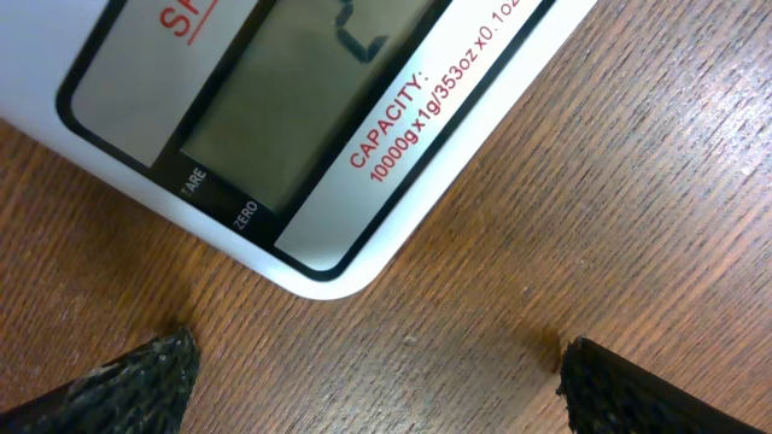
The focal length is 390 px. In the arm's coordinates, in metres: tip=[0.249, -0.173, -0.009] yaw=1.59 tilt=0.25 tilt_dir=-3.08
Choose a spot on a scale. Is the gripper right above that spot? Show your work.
Scale: pixel (287, 118)
Going straight down, the gripper lands at: (383, 347)
Offset right in the picture ≈ -0.017 m
Offset up in the picture ≈ 0.055 m
Picture right, in the arm's axes = (cos(yaw), sin(yaw)) = (cos(1.59), sin(1.59)) = (-0.019, 1.000)
Picture up, in the arm's axes = (-sin(yaw), cos(yaw)) = (-1.000, -0.019)
Move = offset right * picture right + offset up * picture up = -0.017 * (-0.019, 1.000) + 0.055 * (-1.000, -0.019) = (-0.055, -0.018) m
Target = tip + move = (0.249, -0.173) + (-0.055, -0.018) = (0.194, -0.191) m
Distance to move = sqrt((-0.055)^2 + (-0.018)^2) = 0.058 m
Lined up (within 0.02 m)? 0.058 >= 0.02, so no
